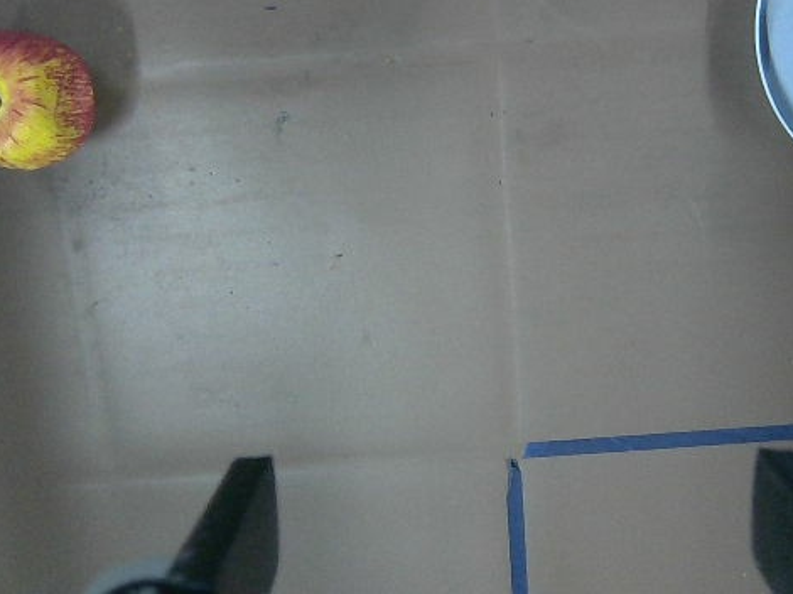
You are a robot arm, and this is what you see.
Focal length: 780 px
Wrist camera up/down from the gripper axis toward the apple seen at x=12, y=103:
up
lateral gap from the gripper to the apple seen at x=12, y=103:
0.224 m left
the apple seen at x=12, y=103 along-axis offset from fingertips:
0.220 m
